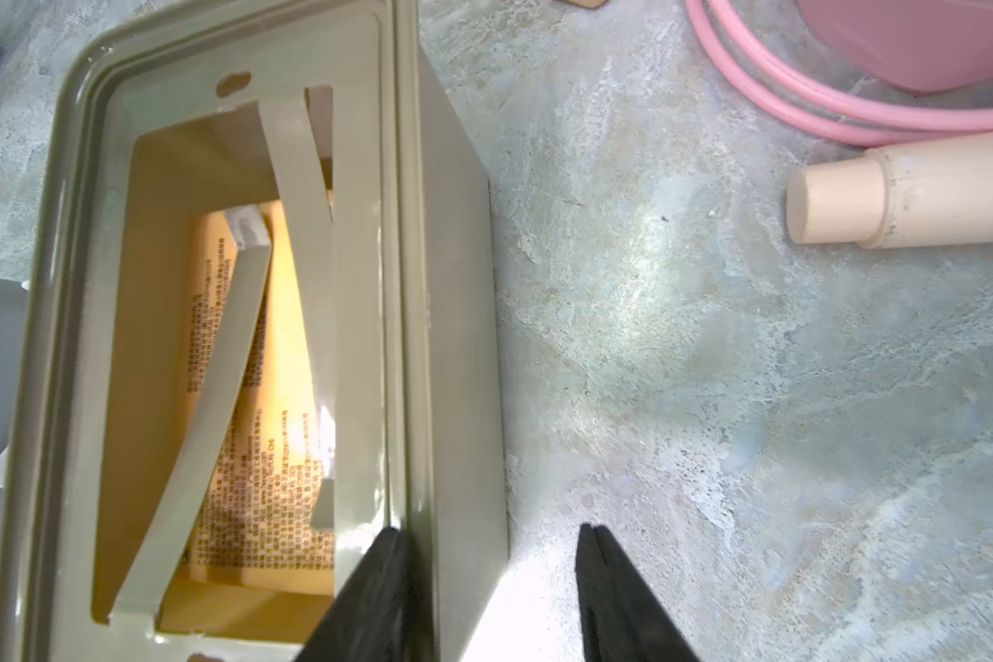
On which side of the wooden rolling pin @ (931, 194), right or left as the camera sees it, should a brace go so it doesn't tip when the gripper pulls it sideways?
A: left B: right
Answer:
A
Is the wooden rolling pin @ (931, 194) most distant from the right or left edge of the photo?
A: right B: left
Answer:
B
